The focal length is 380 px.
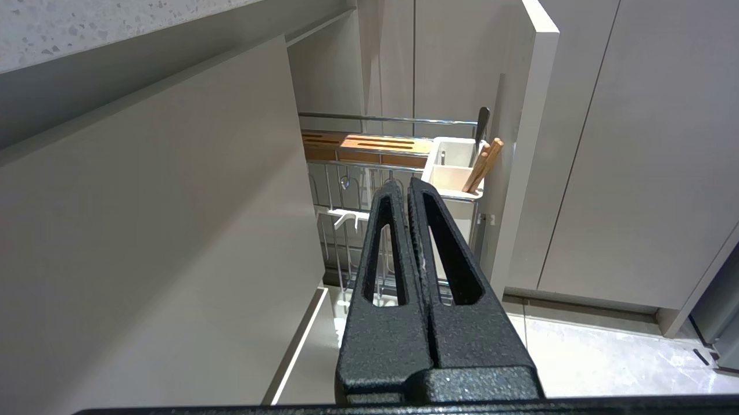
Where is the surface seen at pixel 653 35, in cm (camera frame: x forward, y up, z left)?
(58.9, 27.1, -44.5)

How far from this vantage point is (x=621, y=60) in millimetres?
620

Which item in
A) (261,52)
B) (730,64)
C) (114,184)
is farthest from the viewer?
(730,64)

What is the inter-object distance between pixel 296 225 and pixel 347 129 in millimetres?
332

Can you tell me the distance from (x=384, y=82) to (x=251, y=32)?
0.437 m

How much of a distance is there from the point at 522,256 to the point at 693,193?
35.0 centimetres

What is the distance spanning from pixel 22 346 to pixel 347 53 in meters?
0.589

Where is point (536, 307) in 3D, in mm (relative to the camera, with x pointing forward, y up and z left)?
(1005, -270, -448)

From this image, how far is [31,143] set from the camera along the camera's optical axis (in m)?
0.162

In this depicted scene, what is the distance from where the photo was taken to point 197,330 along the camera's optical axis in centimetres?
28.2

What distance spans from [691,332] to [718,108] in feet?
1.919

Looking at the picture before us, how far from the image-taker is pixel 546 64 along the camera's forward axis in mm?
323

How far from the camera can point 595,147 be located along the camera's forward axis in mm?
711

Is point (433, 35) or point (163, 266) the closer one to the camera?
point (163, 266)

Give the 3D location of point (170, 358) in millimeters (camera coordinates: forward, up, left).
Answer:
(258, -105, 139)

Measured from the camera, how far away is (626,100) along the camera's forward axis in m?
0.652

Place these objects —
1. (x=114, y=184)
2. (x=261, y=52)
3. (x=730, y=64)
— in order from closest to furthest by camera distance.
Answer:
(x=114, y=184), (x=261, y=52), (x=730, y=64)

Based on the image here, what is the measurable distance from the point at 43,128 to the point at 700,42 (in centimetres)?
80.5

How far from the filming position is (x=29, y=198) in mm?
160

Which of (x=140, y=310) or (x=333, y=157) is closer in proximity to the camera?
(x=140, y=310)

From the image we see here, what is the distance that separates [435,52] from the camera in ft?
2.248

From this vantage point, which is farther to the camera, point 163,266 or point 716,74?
point 716,74

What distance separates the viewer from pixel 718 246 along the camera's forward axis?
75.0cm
